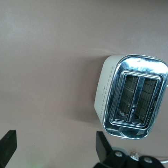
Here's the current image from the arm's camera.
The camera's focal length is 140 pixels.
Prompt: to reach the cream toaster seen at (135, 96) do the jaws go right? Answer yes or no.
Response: yes

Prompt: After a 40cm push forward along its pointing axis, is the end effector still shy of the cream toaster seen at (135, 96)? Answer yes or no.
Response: no

